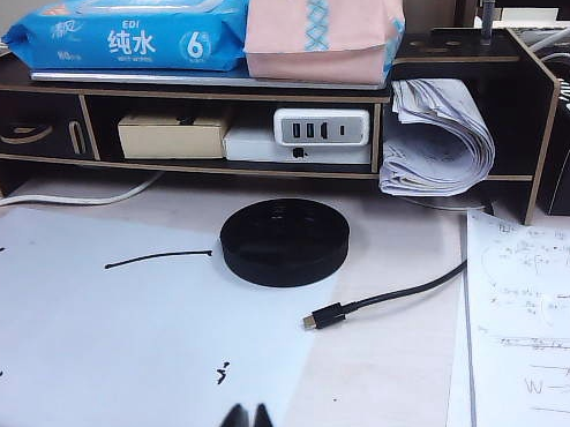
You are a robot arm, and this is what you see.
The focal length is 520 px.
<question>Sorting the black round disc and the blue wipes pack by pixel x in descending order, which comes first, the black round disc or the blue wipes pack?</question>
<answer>the black round disc</answer>
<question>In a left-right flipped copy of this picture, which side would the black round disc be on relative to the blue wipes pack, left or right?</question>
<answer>left</answer>
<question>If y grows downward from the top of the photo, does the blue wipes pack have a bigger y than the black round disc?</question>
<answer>no</answer>
